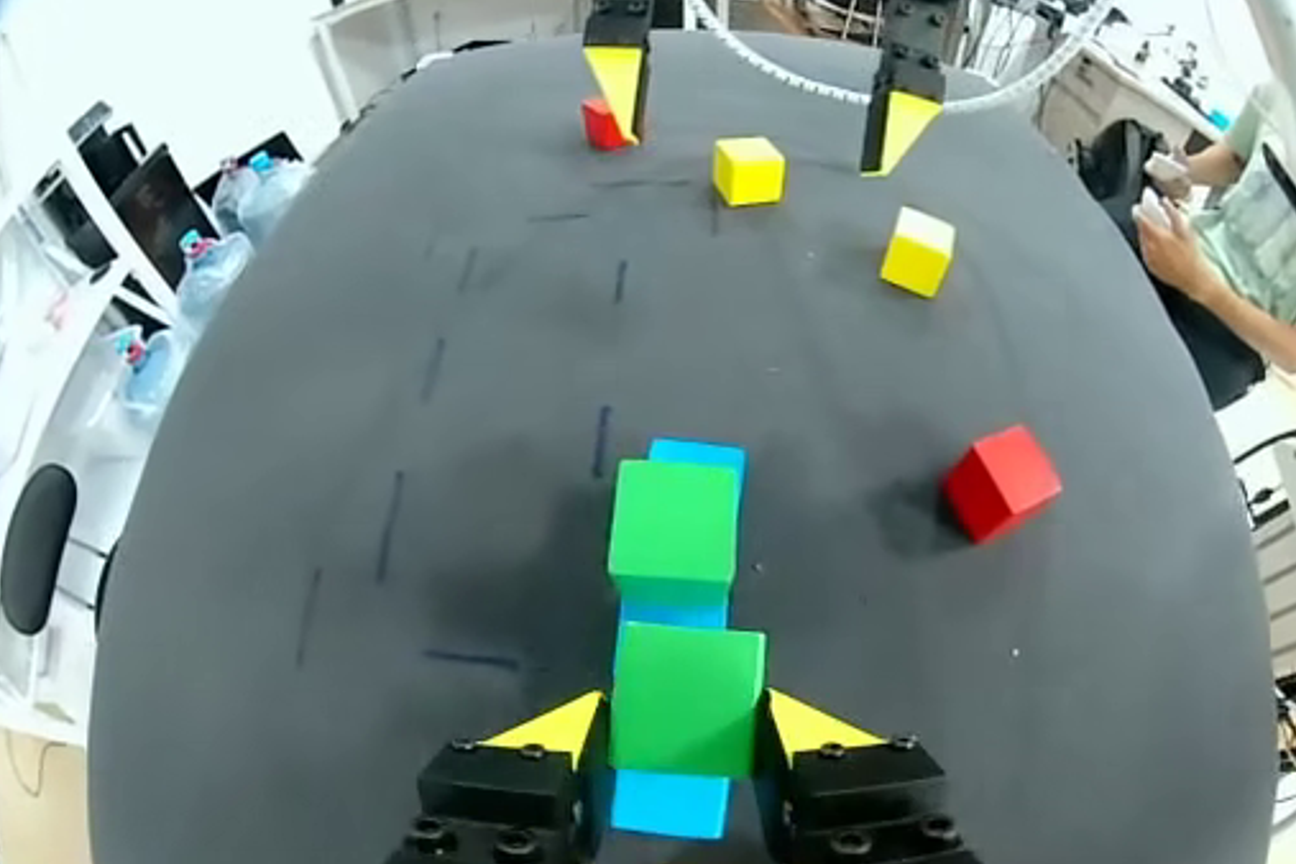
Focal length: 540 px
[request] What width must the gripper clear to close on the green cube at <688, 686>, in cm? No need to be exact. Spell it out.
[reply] Three centimetres
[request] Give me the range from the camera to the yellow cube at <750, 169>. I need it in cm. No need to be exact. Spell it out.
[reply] Twenty-five centimetres
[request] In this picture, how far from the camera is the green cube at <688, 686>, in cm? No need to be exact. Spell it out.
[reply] Ten centimetres
